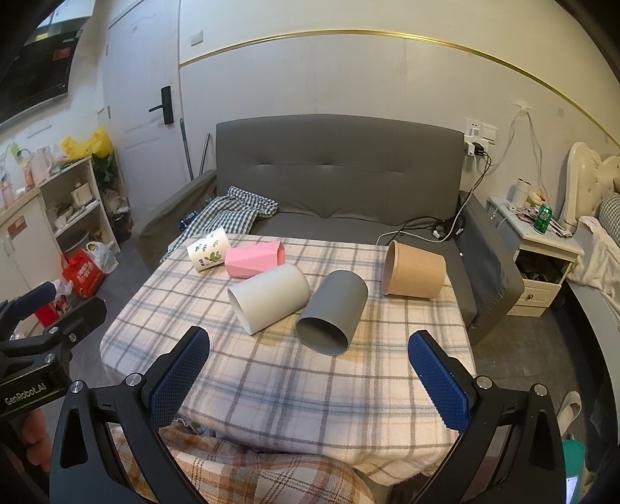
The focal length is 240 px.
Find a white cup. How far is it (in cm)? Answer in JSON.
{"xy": [207, 252], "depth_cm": 41.3}
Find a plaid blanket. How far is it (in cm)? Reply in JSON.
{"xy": [360, 408], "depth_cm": 23.1}
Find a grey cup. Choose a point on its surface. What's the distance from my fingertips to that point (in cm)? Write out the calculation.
Where the fingertips would meet: pixel (312, 326), depth ≈ 12.9 cm
Grey cup: pixel (332, 300), depth ≈ 28.4 cm
Ahead = object depth - fingertip depth = 28.4 - 12.9 = 15.5 cm
Right of the fingertips ≈ 2.6 cm
Down from the fingertips ≈ 1.1 cm
Total distance = √(ahead² + right² + down²) = √(15.5² + 2.6² + 1.1²) = 15.8 cm
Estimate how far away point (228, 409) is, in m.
0.228
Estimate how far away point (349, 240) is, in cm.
89.8
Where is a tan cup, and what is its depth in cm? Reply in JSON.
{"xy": [414, 271], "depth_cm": 32.9}
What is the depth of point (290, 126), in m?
0.927
